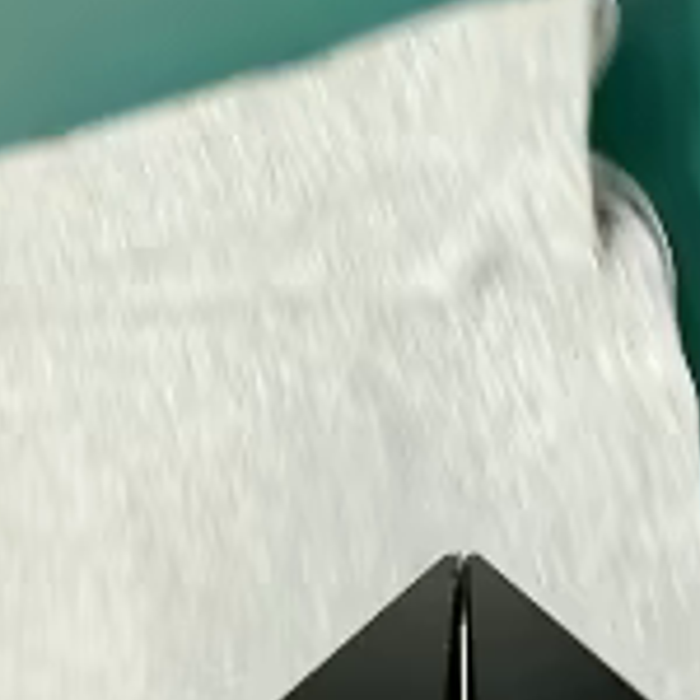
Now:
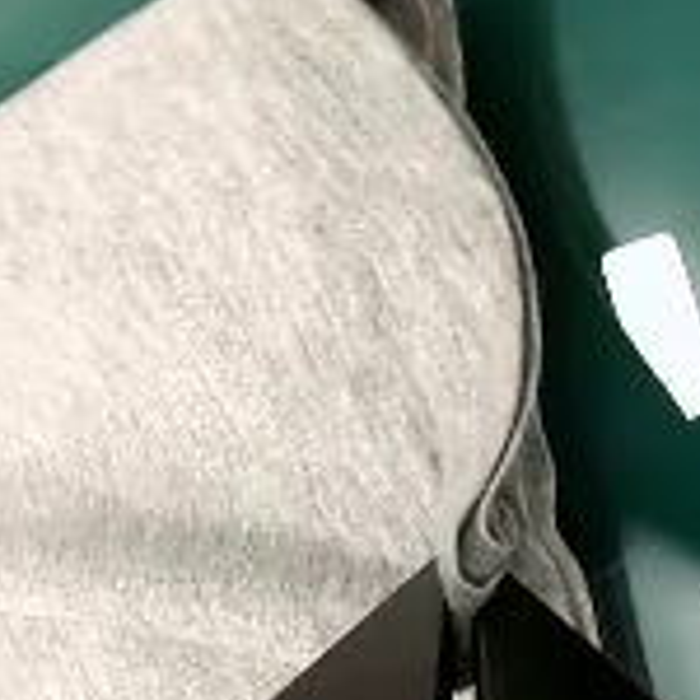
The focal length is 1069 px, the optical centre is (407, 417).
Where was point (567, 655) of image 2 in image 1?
on the gripper
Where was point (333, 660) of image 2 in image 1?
on the gripper
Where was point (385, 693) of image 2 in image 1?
on the gripper
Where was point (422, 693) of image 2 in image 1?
on the gripper
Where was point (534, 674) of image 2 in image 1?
on the gripper
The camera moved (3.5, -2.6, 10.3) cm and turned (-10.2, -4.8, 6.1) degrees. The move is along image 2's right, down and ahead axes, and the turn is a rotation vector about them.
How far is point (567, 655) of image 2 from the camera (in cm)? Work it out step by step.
Same point in image 1: it moves with the camera, so can't triangulate
Estimated depth ≈ 12.6 cm
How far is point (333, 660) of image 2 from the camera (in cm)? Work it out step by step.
Same point in image 1: it moves with the camera, so can't triangulate
Estimated depth ≈ 12.4 cm
